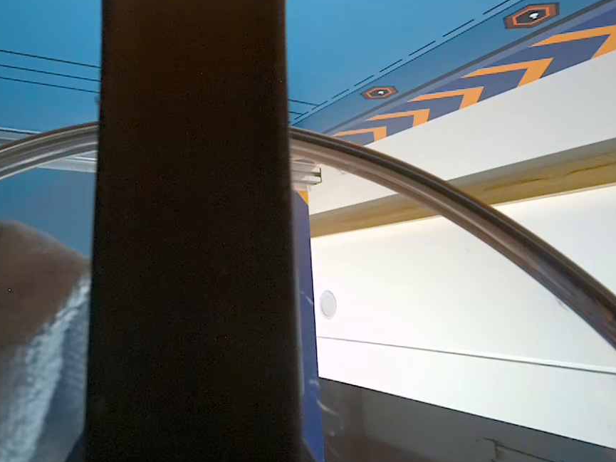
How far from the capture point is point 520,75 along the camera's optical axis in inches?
25.87

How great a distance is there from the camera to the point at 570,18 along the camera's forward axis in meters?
0.524

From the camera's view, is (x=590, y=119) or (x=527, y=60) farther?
(x=590, y=119)

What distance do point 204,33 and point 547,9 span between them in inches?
19.98

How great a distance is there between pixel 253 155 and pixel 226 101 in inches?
0.42

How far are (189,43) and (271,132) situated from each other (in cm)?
2.3

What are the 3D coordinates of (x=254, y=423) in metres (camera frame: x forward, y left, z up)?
(0.077, 0.009, -0.028)

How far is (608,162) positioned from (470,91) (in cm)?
134.3

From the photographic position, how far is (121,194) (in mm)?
77

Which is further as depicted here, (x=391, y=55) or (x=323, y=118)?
(x=323, y=118)

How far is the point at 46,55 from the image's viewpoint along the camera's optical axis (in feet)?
1.515

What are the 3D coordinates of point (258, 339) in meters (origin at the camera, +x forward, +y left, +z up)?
(0.080, 0.009, -0.016)

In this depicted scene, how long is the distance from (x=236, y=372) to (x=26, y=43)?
494mm

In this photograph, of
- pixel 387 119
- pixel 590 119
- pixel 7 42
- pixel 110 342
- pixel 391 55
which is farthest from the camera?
pixel 590 119

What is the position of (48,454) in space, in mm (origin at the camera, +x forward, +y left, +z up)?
(129, 74, -60)

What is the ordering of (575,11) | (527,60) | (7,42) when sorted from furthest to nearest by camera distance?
1. (527,60)
2. (575,11)
3. (7,42)

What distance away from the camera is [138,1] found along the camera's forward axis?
8.4 centimetres

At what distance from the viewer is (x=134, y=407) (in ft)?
0.239

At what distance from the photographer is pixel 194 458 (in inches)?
2.93

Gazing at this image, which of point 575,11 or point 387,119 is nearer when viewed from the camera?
point 575,11

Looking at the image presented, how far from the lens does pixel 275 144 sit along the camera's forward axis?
86 mm

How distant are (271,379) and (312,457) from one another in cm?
1.9

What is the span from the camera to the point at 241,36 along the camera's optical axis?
0.288ft
